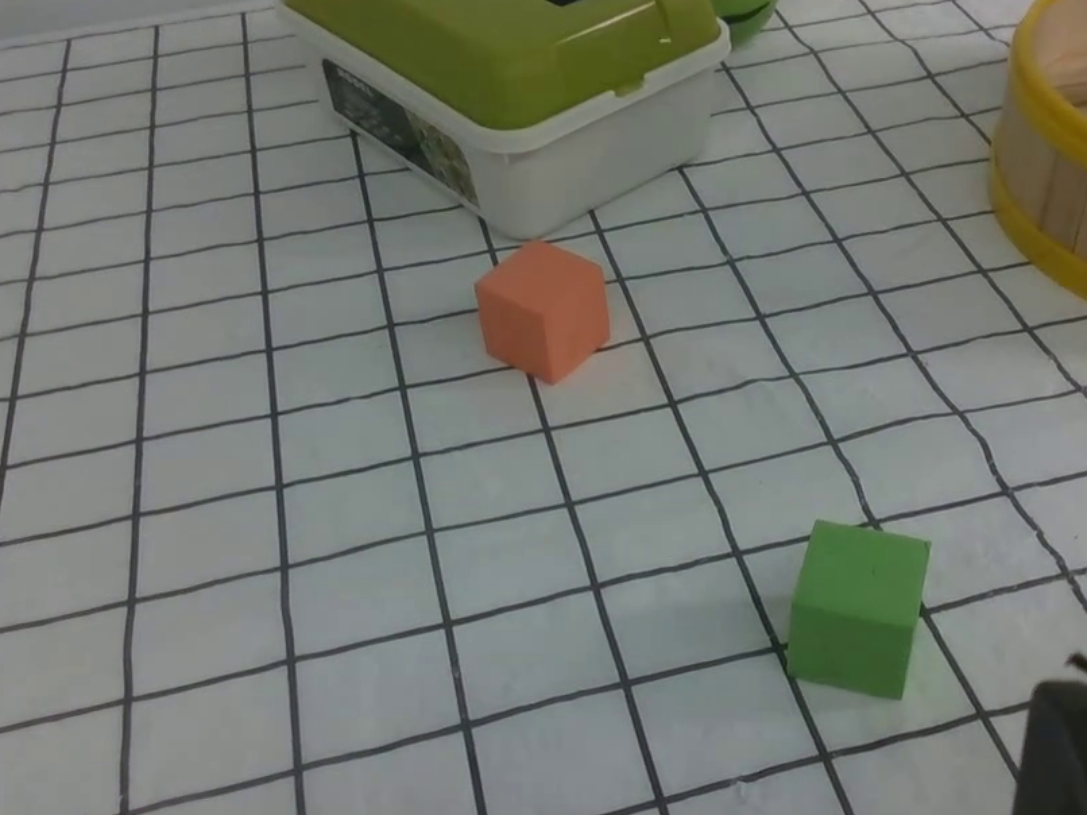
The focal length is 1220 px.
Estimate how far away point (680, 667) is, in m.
0.367
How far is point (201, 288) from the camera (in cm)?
52.5
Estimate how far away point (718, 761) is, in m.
0.343
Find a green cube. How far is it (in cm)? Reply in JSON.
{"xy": [861, 578], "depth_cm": 34.4}
